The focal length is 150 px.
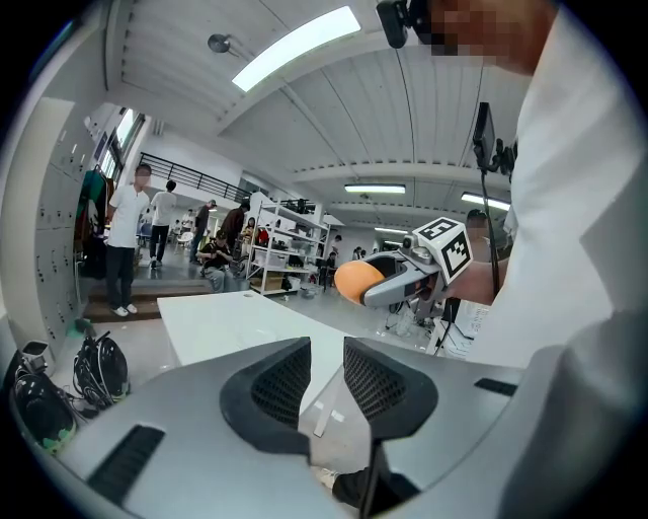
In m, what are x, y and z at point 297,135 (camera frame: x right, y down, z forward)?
(-0.511, -2.135, 2.145)

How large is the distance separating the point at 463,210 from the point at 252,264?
5.357 meters

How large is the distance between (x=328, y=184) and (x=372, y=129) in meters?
2.149

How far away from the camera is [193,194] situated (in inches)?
200.28

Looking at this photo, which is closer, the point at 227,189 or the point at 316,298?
the point at 316,298

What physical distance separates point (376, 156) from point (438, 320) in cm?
269.4

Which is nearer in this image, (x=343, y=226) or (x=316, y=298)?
(x=316, y=298)

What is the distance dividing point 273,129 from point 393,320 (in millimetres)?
4388

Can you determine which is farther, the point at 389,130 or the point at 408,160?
the point at 408,160

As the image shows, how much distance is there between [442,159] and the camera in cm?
186.1

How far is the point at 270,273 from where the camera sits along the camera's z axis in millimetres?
3189

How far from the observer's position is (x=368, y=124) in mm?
1677

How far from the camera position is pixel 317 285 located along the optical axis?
4628mm

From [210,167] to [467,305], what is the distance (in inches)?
349.06

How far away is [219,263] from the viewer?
245.9 centimetres

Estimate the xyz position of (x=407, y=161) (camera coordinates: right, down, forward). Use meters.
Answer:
(1.417, -1.748, 2.236)

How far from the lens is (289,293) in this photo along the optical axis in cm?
373.8

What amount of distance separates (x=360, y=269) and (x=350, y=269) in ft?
0.048

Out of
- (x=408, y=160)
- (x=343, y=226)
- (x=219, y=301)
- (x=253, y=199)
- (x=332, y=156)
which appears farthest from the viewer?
(x=253, y=199)

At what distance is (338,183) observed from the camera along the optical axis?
11.974ft

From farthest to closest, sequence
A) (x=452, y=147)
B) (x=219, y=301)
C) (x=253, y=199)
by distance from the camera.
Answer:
(x=253, y=199) > (x=452, y=147) > (x=219, y=301)

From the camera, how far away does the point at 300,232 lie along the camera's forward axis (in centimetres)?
355.9

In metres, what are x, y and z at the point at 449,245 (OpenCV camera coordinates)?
(0.162, -0.020, 0.171)
